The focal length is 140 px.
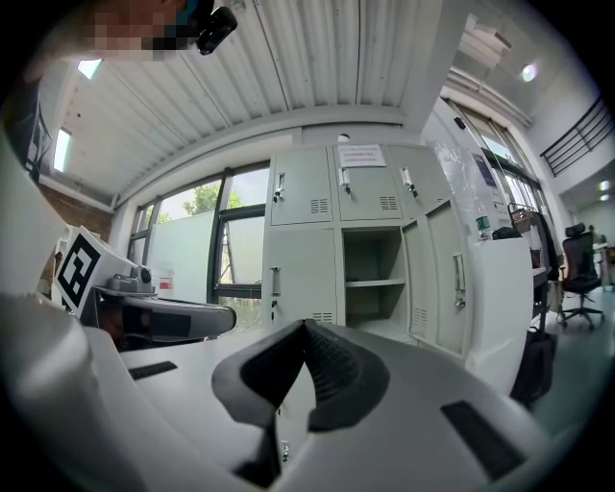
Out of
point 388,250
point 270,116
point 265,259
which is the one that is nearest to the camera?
point 265,259

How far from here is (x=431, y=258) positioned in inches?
13.96

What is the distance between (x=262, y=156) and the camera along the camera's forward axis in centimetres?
153.0

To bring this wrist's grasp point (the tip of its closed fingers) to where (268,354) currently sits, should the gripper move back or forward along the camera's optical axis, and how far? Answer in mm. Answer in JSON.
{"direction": "back", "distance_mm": 43}

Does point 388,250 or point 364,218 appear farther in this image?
point 388,250

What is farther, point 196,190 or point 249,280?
point 196,190

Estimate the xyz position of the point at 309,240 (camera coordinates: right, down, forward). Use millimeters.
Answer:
(11, -27, 547)

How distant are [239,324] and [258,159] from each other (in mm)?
1929

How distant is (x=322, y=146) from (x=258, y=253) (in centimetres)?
115.9

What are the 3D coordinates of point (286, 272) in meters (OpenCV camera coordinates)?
(-0.074, 0.090, 0.524)

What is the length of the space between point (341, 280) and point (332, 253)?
0.104 meters

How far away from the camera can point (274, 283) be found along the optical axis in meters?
0.517

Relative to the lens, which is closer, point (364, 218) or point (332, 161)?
point (364, 218)

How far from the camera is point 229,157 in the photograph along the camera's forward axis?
1.470m

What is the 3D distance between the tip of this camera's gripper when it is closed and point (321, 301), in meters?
0.416

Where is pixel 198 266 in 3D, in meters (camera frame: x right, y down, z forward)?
(-1.280, 0.220, 1.476)

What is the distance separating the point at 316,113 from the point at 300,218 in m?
1.382

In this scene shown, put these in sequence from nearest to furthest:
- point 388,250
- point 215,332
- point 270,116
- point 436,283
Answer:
point 215,332 < point 436,283 < point 388,250 < point 270,116

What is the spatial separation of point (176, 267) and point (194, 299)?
553mm

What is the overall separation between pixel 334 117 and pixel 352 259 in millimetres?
1436

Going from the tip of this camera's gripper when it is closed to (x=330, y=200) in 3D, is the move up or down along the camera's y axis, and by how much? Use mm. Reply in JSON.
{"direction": "up", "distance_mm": 250}

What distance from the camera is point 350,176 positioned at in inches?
23.23

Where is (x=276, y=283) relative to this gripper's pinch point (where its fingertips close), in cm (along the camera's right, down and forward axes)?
(-10.5, 7.9, 41.0)

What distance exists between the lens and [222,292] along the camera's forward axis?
4.320ft

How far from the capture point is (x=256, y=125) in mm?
1245

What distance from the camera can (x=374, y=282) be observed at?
50.2 cm

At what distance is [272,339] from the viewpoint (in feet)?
0.243
